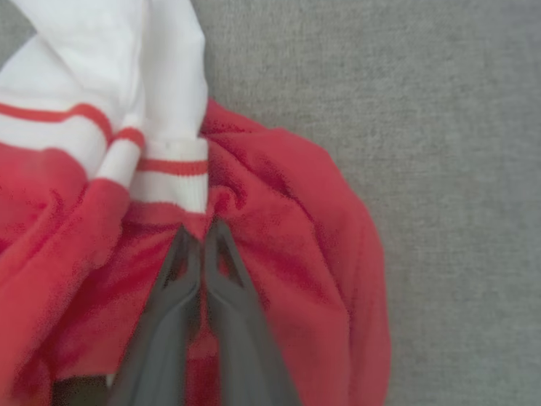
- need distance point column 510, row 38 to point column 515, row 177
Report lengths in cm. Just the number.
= 4.9
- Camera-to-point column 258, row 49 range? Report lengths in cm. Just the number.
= 13.7
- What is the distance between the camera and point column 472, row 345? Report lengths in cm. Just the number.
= 11.6
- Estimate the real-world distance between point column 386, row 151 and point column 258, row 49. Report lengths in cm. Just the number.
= 6.1
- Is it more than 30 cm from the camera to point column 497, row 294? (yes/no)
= no
